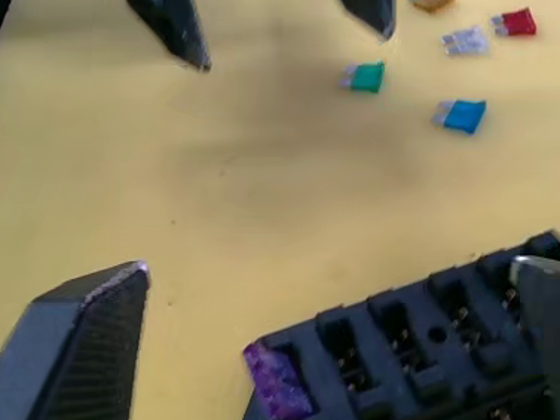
Of the point at (14, 368) and the point at (34, 223), nearest the camera position is the point at (14, 368).
The image puts the point at (303, 365) at a depth of 15.2 cm.
The range from the camera to the point at (171, 30) is 18.8 cm.
The point at (107, 361) lies at roughly 8.1 cm from the camera.
The distance from the camera to the point at (382, 20) is 21.2 cm.
Measured from the camera, the point at (290, 82) is 27.8 cm away.
